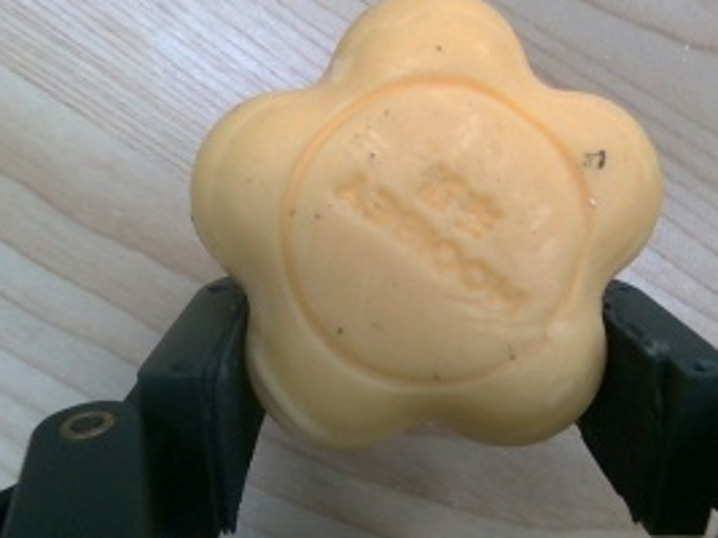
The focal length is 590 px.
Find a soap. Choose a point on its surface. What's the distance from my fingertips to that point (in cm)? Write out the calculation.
Where the fingertips would meet: pixel (427, 332), depth ~ 11.2 cm
Soap: pixel (426, 195), depth ~ 6.6 cm
Ahead = object depth - fingertip depth = 6.6 - 11.2 = -4.6 cm
Right of the fingertips ~ -0.4 cm
Down from the fingertips ~ -1.8 cm
Distance = sqrt(ahead**2 + right**2 + down**2) = sqrt((-4.6)**2 + (-0.4)**2 + (-1.8)**2) = 5.0 cm
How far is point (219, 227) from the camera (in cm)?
7.2
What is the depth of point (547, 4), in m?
0.13
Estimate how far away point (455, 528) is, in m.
0.13
